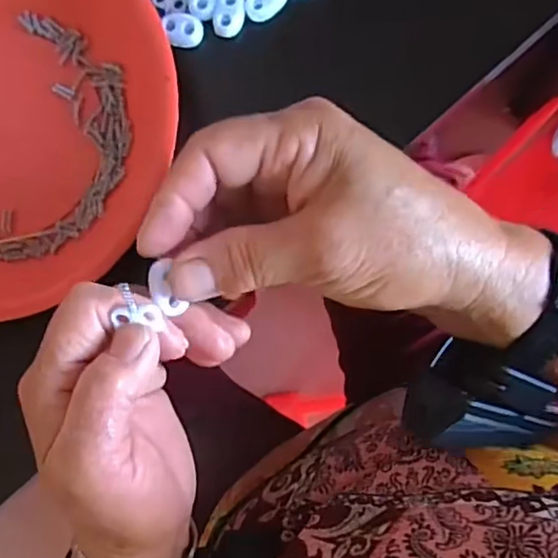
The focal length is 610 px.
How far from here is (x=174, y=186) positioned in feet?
0.734

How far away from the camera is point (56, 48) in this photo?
1.101 ft

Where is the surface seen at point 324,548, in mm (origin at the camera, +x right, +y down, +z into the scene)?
(20, 117, 248)

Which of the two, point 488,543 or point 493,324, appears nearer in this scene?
point 488,543

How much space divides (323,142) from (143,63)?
13.3 centimetres

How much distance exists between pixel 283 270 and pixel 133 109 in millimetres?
153

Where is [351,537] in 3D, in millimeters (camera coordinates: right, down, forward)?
(31, 111, 247)

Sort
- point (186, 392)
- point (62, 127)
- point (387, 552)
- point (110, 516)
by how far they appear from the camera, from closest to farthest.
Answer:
point (110, 516) → point (387, 552) → point (62, 127) → point (186, 392)

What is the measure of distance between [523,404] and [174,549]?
161mm

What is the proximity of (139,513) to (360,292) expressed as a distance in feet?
0.375

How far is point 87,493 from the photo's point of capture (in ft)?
0.652

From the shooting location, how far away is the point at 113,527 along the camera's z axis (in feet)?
0.678

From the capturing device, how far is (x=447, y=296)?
23.3 centimetres

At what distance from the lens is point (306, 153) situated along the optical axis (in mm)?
221

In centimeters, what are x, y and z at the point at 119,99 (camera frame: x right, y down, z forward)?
(-8.3, -8.9, 32.7)

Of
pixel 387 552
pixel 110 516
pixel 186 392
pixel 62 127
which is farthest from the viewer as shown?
pixel 186 392

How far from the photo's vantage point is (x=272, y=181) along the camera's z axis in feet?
0.751

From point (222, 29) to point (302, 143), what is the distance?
0.136m

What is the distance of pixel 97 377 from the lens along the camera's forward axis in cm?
20.4

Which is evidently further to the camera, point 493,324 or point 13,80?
point 13,80

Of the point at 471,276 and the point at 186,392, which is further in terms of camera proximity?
the point at 186,392

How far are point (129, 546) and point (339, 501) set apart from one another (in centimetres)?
11.0

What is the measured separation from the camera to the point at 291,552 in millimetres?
254
